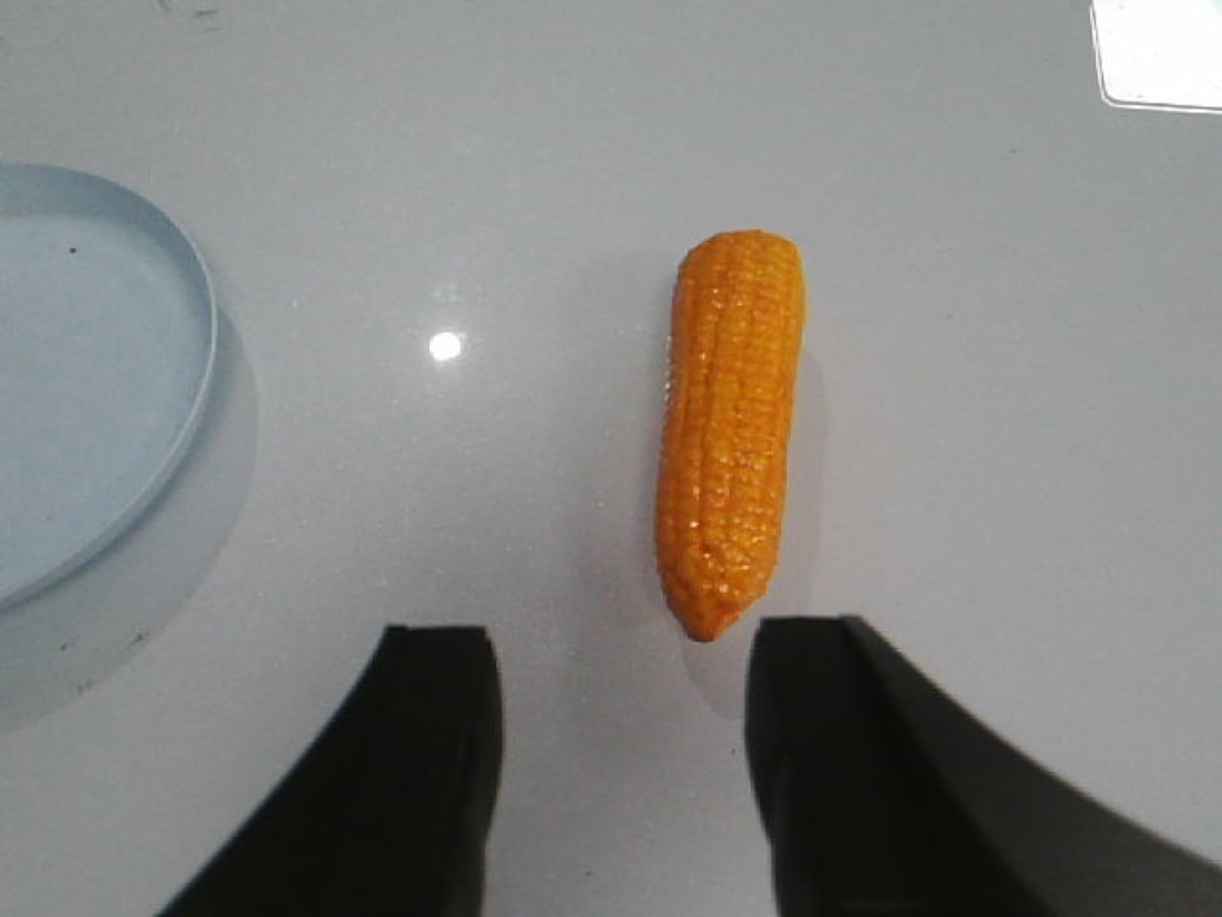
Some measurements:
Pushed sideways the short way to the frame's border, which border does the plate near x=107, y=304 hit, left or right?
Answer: left
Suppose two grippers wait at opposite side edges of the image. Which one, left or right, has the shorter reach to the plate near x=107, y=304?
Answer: left
